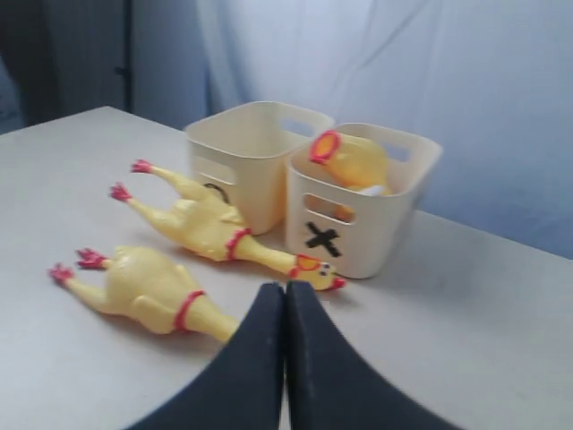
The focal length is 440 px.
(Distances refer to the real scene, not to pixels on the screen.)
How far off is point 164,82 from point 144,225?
78.6cm

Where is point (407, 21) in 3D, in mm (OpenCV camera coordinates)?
(223, -319, 810)

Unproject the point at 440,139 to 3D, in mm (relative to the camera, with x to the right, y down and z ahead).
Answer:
(301, -110, 857)

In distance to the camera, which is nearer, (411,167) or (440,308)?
(440,308)

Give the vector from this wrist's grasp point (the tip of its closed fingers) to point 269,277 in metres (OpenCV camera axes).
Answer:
(-0.021, 0.081, 0.494)

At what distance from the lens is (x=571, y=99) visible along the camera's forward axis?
27.85 inches

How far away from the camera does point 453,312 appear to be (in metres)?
0.576

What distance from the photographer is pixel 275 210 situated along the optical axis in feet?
2.240

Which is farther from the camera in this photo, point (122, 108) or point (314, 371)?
point (122, 108)

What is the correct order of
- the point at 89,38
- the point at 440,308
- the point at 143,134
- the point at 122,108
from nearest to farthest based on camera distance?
the point at 440,308
the point at 143,134
the point at 122,108
the point at 89,38

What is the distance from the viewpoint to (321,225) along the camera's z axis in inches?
23.38

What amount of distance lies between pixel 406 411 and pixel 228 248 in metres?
0.550

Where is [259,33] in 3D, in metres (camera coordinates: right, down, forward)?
(-0.060, -0.374, 1.021)

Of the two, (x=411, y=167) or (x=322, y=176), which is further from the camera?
(x=411, y=167)

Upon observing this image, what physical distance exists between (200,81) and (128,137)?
340 mm

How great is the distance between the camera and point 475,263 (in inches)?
26.36

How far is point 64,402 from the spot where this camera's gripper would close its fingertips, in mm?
418

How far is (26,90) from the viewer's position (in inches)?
67.86

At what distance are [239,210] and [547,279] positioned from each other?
0.462 m

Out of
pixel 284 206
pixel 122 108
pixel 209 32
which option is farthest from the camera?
pixel 122 108

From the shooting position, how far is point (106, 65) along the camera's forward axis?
4.944 feet

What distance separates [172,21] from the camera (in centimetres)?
125.3

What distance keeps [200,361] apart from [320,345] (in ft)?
1.457

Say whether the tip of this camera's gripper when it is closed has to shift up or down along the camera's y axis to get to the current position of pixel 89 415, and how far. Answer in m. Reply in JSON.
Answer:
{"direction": "down", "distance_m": 0.178}

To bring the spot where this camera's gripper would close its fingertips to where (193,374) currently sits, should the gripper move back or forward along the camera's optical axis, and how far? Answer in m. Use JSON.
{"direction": "forward", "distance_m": 0.354}

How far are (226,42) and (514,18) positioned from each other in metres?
0.650

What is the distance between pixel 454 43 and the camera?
2.549ft
